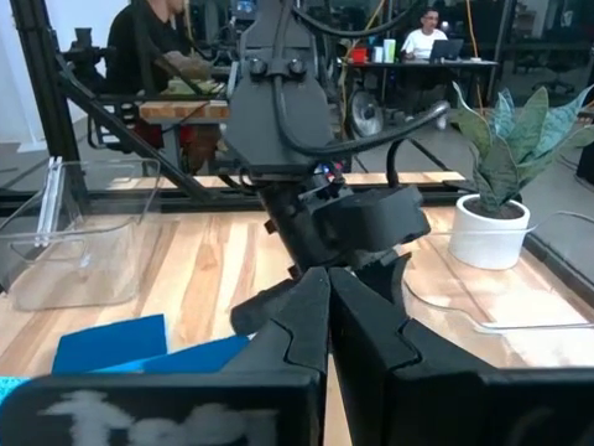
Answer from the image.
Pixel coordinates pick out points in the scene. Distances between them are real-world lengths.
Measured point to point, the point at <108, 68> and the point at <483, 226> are 71 inches apart.
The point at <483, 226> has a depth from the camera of 21 inches.
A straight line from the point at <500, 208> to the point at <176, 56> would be 65 inches long.
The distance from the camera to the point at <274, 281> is 21 inches.
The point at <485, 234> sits 21 inches from the camera.
